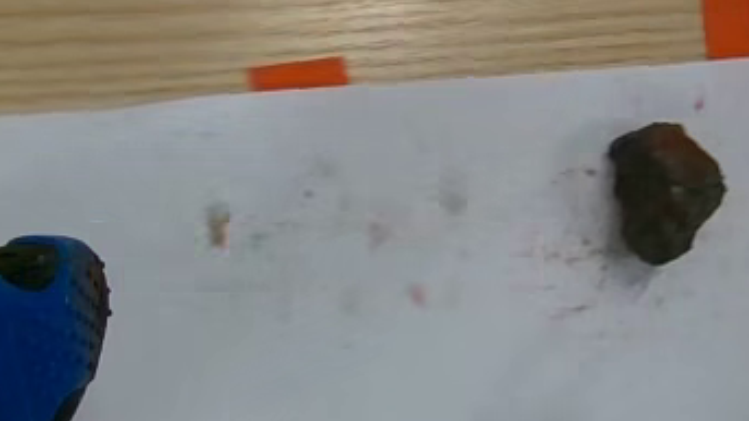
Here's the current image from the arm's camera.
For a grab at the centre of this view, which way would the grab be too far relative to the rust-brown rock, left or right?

Left

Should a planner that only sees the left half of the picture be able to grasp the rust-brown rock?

No

